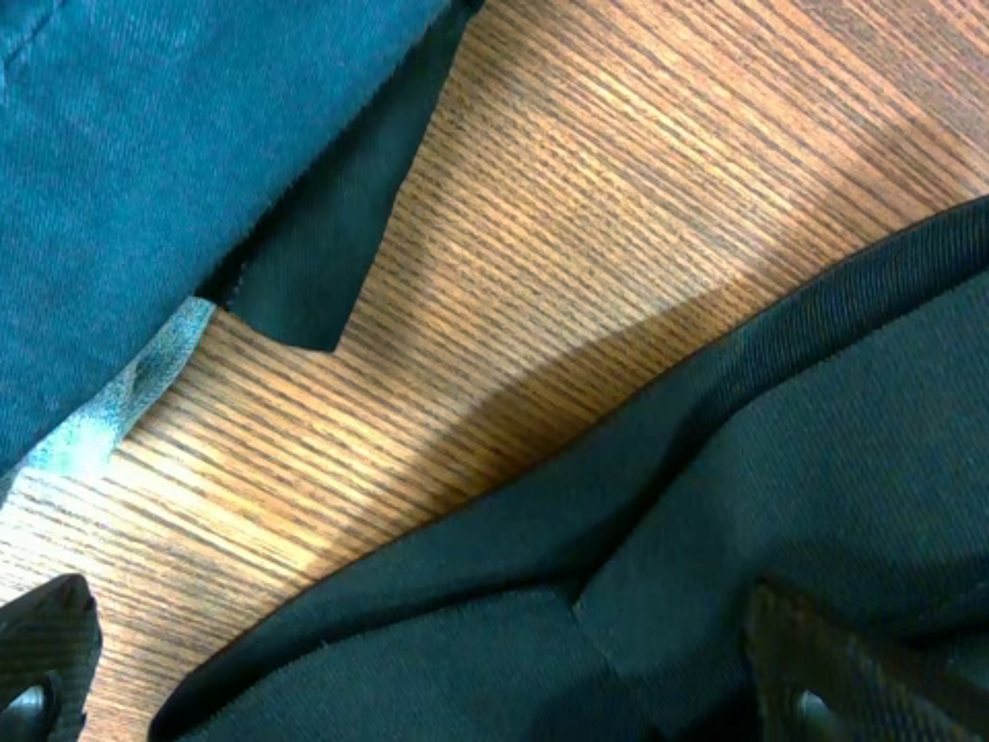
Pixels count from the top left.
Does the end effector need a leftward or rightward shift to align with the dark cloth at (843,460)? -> Pretty sure it's right.
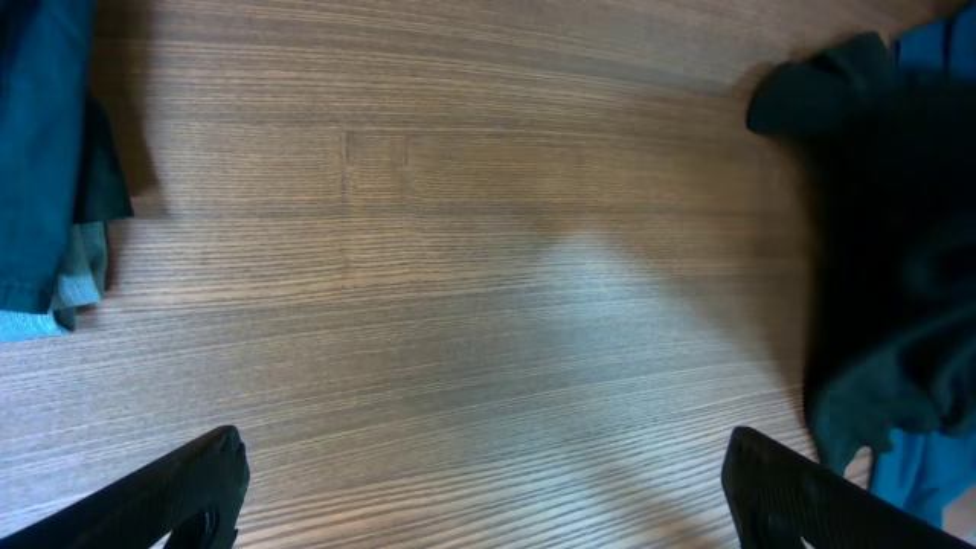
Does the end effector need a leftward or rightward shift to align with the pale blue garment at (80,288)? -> Pretty sure it's left.
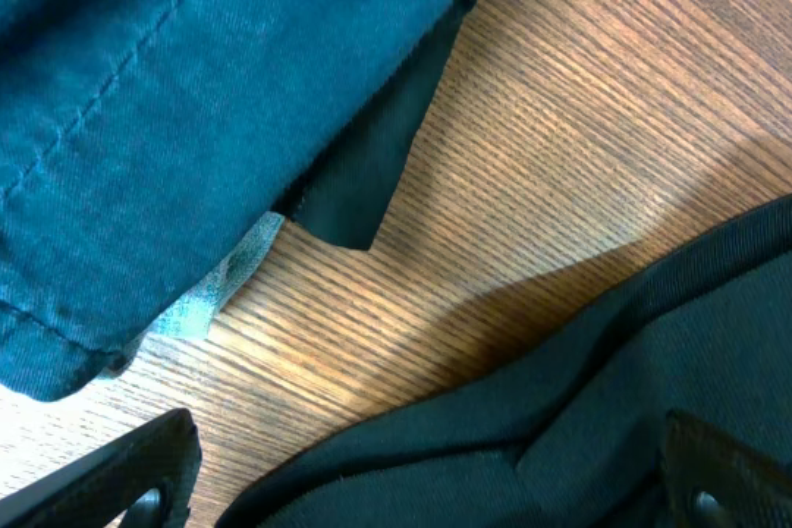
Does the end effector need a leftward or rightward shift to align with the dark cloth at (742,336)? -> Pretty sure it's right.
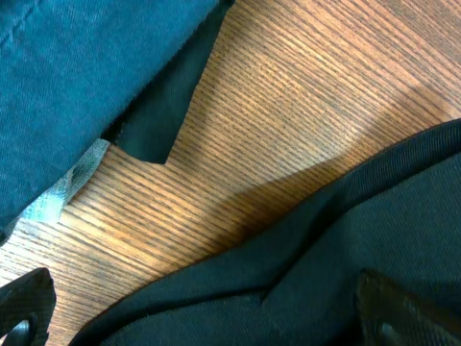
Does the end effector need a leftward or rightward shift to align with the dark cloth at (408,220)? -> Pretty sure it's right.
